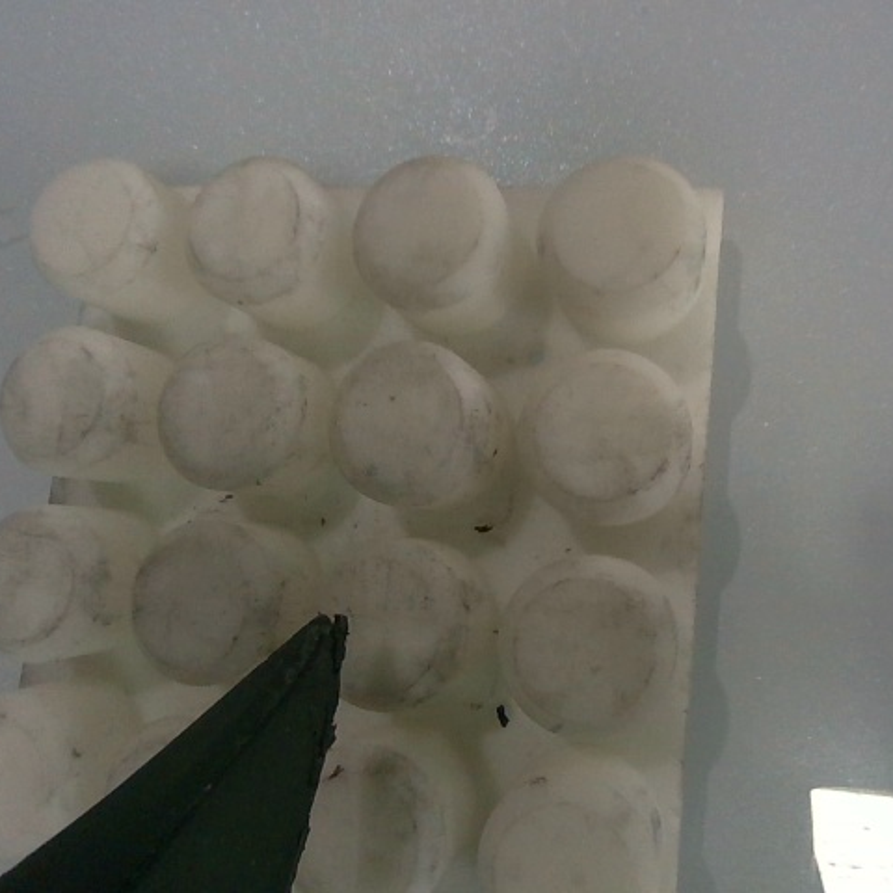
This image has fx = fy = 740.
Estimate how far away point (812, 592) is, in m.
0.140
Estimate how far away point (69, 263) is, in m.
0.134
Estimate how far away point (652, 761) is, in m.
0.121
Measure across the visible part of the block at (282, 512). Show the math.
Actual span ~ 12.0 cm
Endpoints: (53, 497), (699, 540)
Span in the image = sqrt((699 - 53)**2 + (540 - 497)**2) = 647 px
